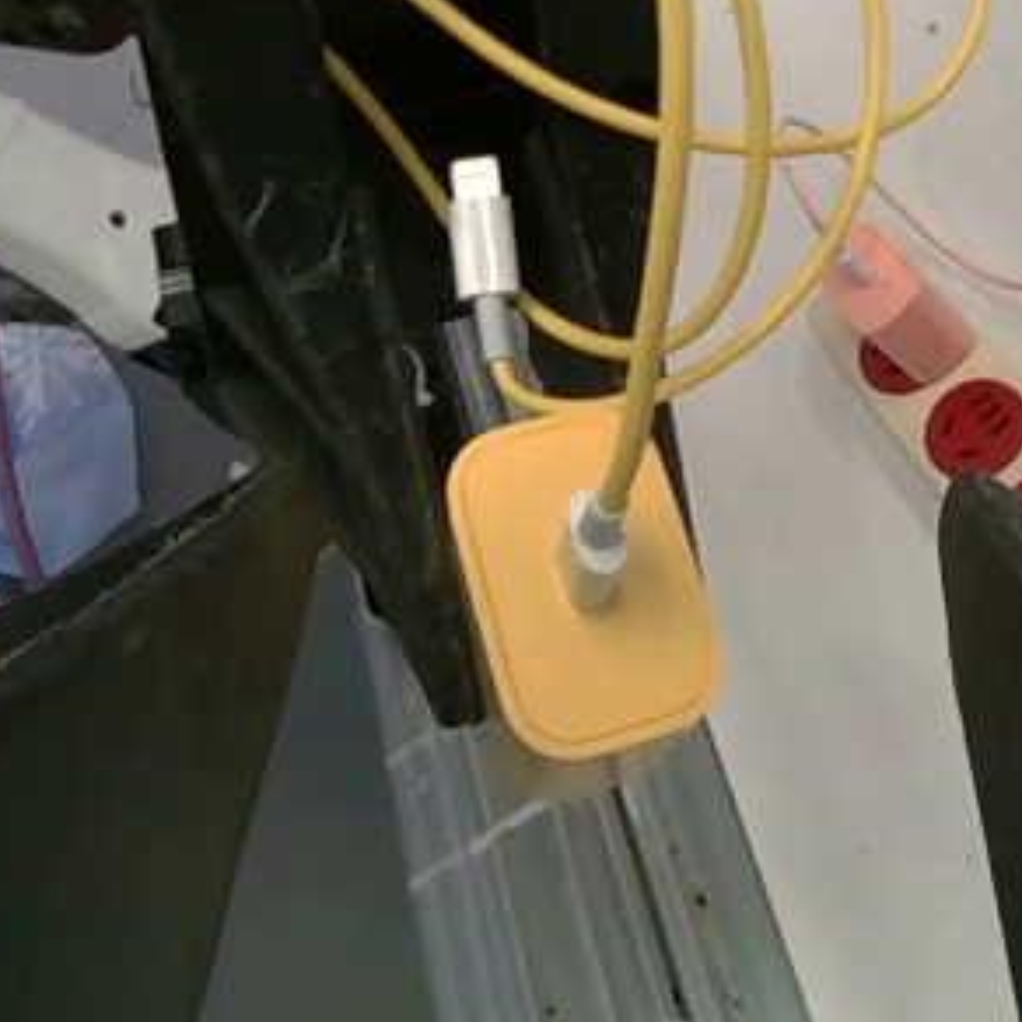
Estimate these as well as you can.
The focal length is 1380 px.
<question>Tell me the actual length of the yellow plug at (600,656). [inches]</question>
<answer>1.7 in</answer>
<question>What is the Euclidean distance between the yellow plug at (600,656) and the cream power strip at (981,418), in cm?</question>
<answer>32.0 cm</answer>
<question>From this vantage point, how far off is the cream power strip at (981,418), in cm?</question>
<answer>46.4 cm</answer>
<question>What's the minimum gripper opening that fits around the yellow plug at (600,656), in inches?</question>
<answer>1.1 in</answer>
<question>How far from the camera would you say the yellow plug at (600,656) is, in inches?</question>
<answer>6.5 in</answer>
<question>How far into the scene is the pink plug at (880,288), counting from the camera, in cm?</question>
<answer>45.6 cm</answer>
